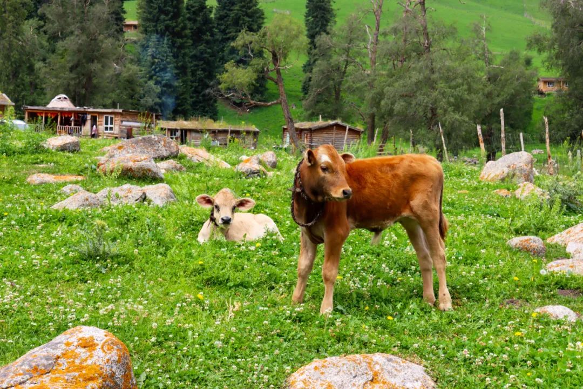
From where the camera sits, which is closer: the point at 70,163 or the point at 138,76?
the point at 70,163

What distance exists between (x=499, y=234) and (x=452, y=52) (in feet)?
156

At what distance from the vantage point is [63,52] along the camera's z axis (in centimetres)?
7506

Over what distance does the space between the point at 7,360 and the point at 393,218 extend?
5.41 metres

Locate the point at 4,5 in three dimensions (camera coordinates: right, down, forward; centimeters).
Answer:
(-2666, -1753, 5669)

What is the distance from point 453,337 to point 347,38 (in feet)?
224

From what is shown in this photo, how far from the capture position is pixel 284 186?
60.6 feet

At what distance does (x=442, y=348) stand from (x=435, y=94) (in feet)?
147

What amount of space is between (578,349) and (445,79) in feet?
154

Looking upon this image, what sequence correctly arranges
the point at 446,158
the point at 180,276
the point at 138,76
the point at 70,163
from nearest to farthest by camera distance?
the point at 180,276
the point at 70,163
the point at 446,158
the point at 138,76

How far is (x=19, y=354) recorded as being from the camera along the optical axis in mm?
7051

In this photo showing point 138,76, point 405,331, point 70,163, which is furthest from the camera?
point 138,76

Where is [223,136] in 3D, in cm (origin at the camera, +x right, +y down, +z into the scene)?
(-732, -621, 6594)

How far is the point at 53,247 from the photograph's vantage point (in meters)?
11.3

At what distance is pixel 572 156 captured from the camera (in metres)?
30.3

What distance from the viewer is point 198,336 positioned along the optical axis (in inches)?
299

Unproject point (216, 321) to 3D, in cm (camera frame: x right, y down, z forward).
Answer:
(-99, 168, 810)

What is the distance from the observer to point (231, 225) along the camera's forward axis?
41.9ft

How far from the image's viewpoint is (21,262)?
10.2 m

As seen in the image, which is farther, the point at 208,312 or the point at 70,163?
the point at 70,163

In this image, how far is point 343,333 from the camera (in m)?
7.69

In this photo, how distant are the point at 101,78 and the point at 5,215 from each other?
6512cm
